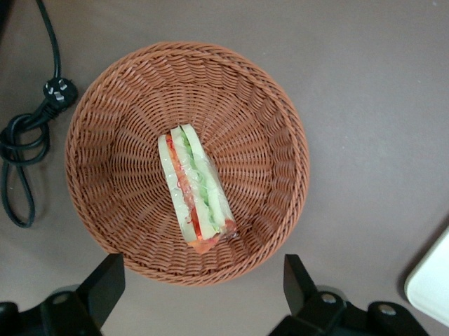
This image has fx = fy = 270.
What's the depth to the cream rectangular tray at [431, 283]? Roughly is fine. 38 cm, roughly.
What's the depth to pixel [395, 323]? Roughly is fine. 9 cm, roughly.
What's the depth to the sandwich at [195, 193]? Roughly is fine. 28 cm, roughly.
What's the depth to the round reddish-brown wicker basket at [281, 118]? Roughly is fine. 30 cm, roughly.
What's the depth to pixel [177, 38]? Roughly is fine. 35 cm, roughly.
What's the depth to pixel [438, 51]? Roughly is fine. 33 cm, roughly.
